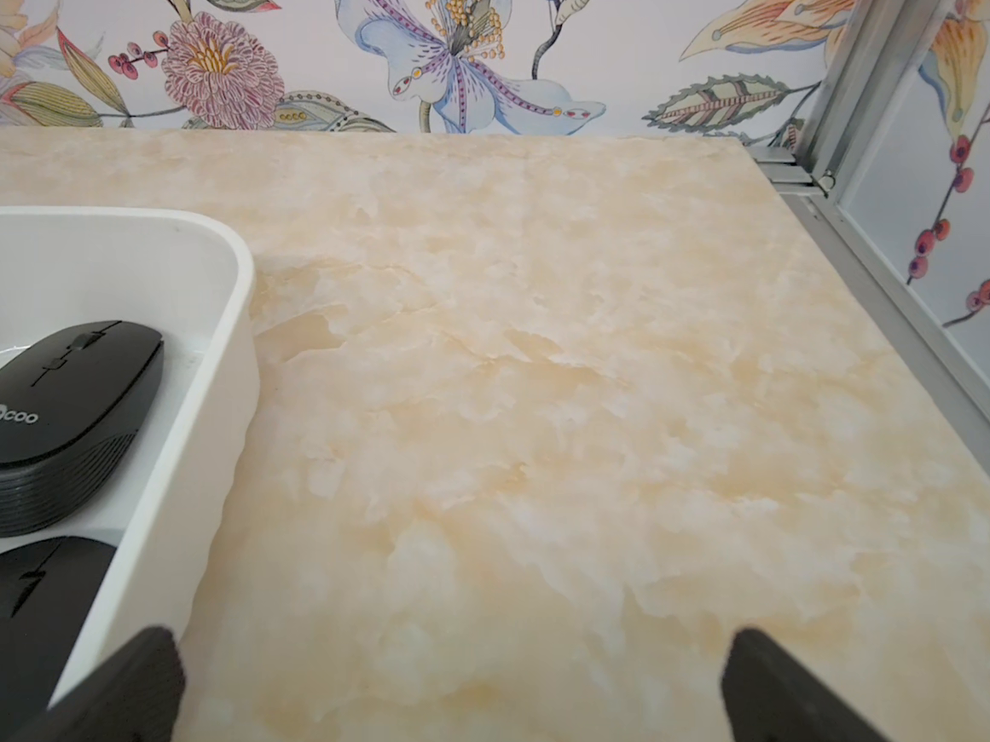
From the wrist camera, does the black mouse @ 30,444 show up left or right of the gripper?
Compared with the jaws, the black mouse @ 30,444 is off to the left.

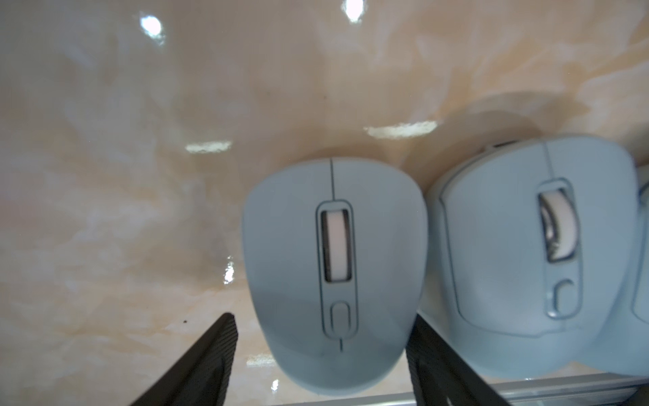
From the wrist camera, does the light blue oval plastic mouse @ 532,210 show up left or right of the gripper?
Compared with the jaws, the light blue oval plastic mouse @ 532,210 is off to the right.

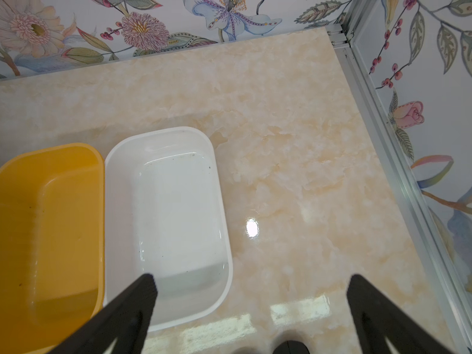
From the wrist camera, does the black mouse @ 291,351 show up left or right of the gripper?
Compared with the jaws, the black mouse @ 291,351 is off to the right.

